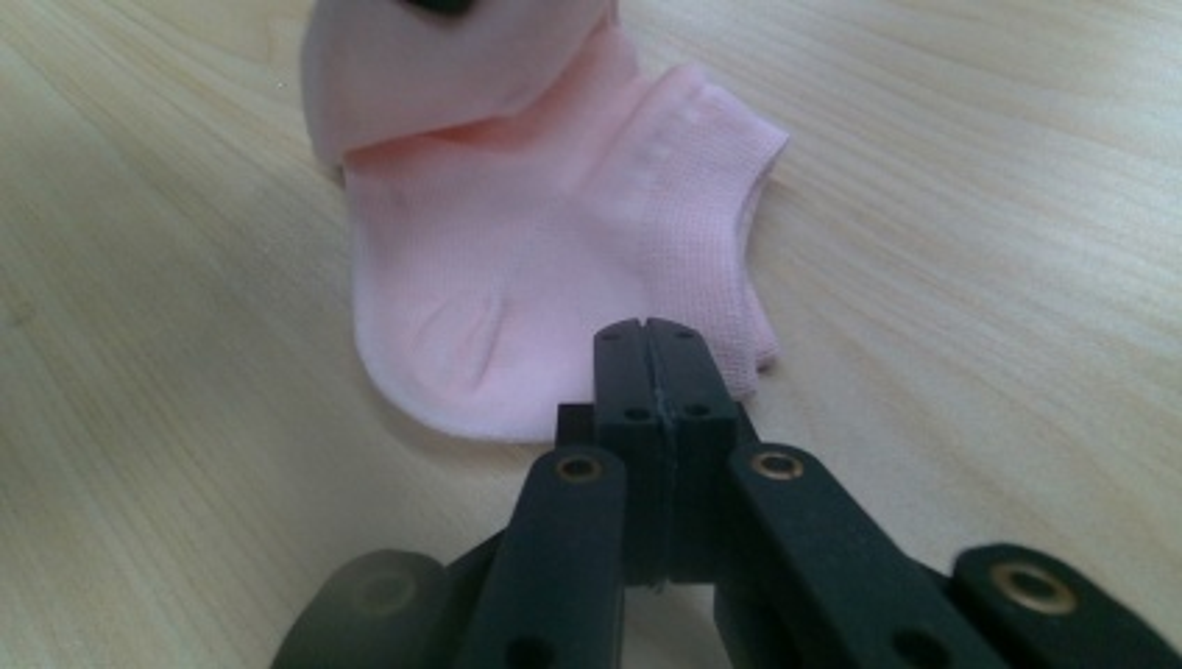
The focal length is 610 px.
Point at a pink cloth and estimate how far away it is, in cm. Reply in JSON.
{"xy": [553, 218], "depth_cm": 12.8}
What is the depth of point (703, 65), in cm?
16.6
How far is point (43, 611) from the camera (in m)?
0.101
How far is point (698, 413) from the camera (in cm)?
7.4
